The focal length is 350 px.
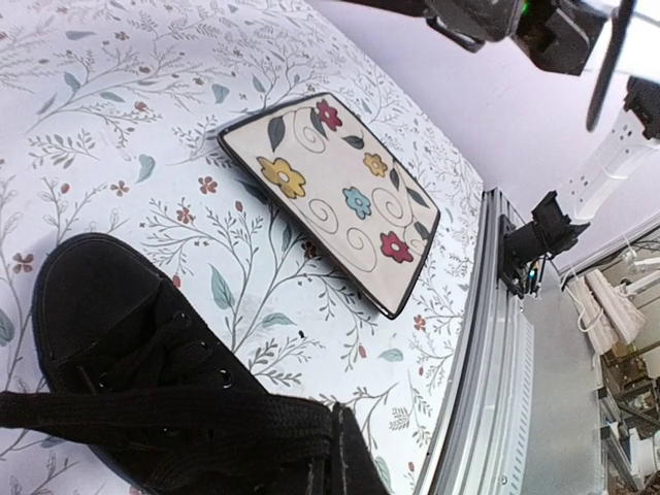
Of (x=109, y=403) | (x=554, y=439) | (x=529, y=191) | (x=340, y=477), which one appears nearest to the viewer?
(x=340, y=477)

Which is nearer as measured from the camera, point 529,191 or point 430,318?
point 430,318

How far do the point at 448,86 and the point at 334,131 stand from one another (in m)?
0.403

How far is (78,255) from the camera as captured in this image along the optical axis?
0.448ft

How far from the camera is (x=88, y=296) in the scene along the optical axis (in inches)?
5.16

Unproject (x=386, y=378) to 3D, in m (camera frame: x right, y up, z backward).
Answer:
(0.048, -0.109, -0.265)

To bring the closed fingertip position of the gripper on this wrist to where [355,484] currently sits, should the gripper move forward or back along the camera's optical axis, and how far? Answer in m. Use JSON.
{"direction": "back", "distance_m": 0.036}

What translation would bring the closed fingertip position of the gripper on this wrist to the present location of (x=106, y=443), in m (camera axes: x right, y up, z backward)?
(-0.089, -0.029, -0.013)

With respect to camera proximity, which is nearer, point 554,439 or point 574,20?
point 574,20

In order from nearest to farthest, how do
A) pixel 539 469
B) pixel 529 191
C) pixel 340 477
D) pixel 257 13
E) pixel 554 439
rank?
pixel 340 477 < pixel 539 469 < pixel 554 439 < pixel 257 13 < pixel 529 191

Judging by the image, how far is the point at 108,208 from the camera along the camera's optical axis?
0.639ft

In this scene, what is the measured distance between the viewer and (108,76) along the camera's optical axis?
239mm

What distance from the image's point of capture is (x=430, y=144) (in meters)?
0.584

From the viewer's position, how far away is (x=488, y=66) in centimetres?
58.9

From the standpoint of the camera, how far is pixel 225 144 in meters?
0.259

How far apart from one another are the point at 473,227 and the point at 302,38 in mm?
406

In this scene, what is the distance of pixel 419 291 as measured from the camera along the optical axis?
348 millimetres

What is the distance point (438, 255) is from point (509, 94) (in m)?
0.436

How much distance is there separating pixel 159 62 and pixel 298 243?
0.223m

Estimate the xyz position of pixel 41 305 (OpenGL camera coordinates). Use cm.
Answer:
(-12.5, -2.8, -11.8)

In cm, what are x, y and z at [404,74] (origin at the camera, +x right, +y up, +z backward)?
(16.2, 35.0, -66.5)

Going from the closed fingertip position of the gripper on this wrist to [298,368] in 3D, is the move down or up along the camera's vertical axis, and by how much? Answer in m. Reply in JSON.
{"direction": "down", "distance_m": 0.032}

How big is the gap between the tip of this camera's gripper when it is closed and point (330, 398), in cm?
14.4

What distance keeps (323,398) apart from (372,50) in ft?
2.236

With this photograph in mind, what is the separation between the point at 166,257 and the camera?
0.206 m

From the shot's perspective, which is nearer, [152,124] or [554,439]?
[152,124]

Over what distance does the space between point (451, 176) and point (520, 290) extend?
22.1 centimetres
